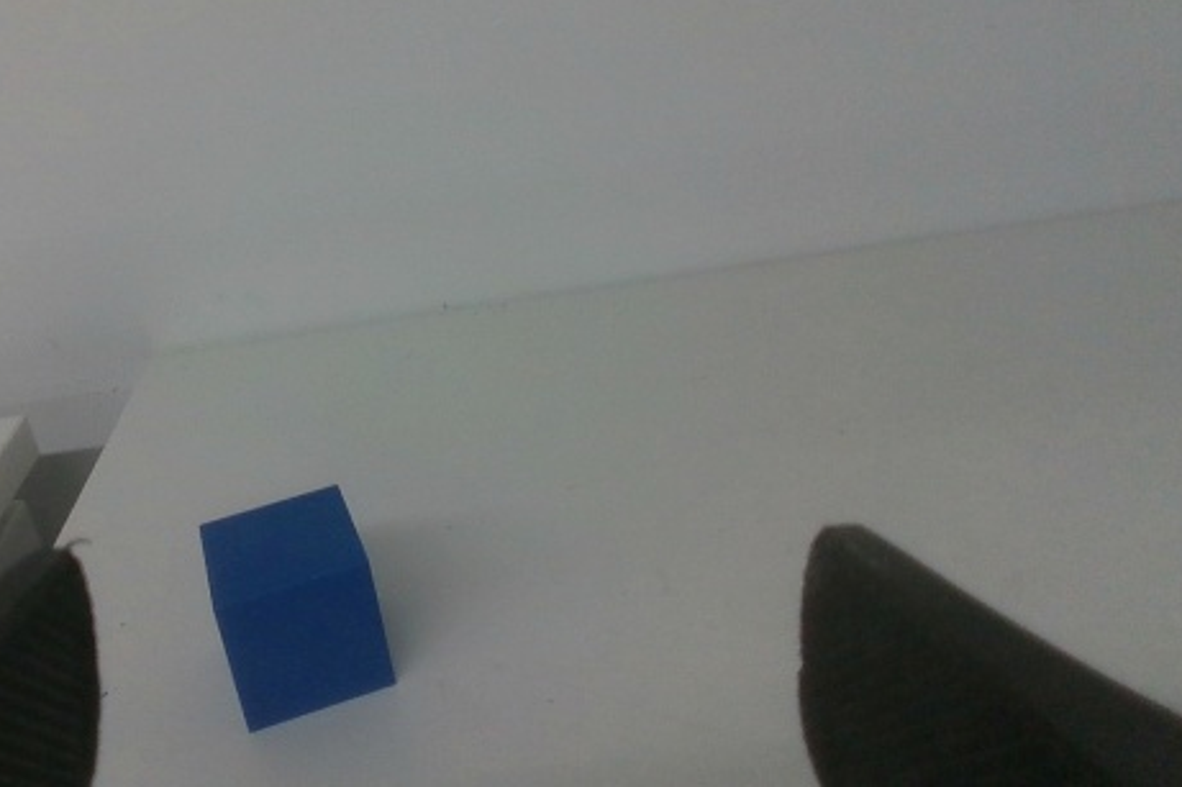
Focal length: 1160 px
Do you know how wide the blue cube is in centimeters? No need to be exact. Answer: 5 centimetres.
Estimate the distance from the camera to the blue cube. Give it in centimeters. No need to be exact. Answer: 37 centimetres.
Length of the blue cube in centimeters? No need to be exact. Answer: 7 centimetres.
